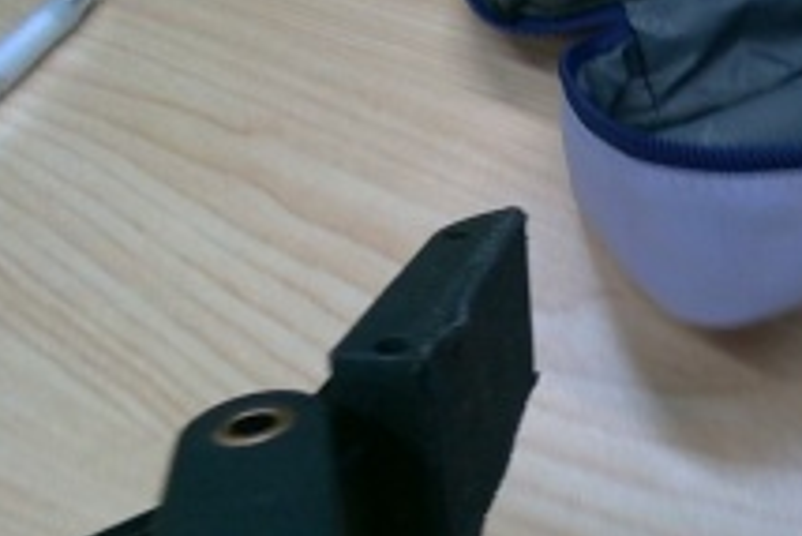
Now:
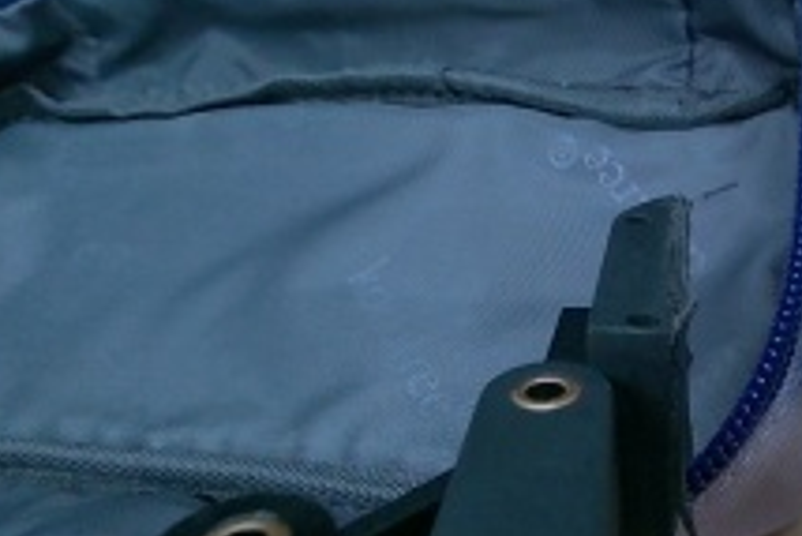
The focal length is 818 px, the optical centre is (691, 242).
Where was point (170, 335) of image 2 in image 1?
hidden
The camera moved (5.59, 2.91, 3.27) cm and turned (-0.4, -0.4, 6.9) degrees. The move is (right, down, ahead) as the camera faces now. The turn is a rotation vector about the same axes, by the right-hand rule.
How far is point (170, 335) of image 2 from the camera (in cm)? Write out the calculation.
Match in image 1: hidden, so can't triangulate
Depth ≈ 15.6 cm
